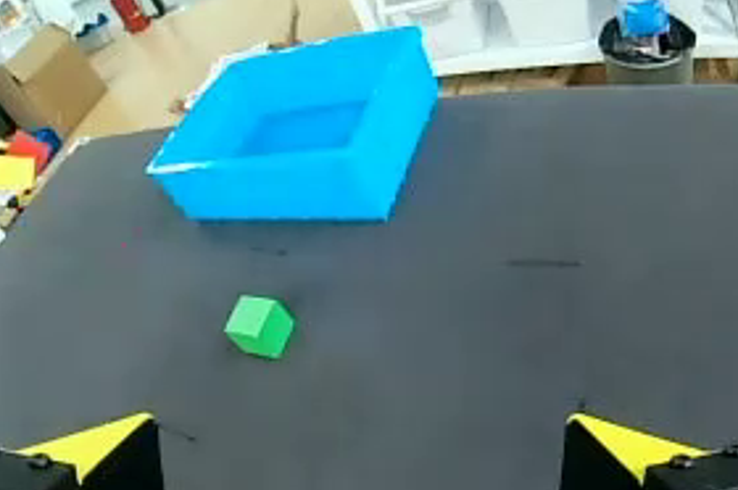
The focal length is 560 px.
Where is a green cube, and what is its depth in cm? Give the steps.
Location: (262, 322)
Edge pixels: (230, 311), (289, 341)
Span in the image = √((289 - 230)² + (341 - 311)²) = 66 px
Real span ≈ 4.5 cm
Depth = focal length × real span / span in the image = 560 × 4.5 / 66 = 38.2 cm
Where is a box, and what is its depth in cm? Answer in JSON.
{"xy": [304, 133], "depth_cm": 54.0}
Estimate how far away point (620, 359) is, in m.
0.274
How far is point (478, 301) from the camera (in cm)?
33.7
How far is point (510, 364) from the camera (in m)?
0.300
